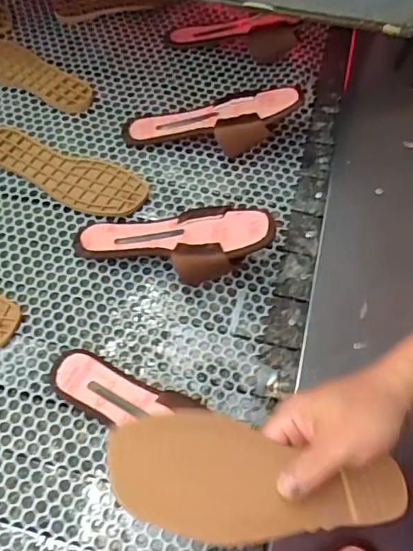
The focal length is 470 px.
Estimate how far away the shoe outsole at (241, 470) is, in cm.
33.6
